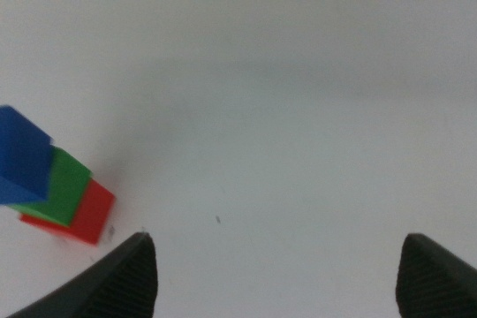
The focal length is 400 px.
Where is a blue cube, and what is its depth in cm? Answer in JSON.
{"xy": [11, 148], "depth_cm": 25.7}
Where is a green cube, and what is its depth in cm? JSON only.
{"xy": [71, 175], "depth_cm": 32.0}
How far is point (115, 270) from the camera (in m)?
0.094
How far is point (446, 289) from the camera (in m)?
0.090
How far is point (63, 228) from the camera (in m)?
0.334
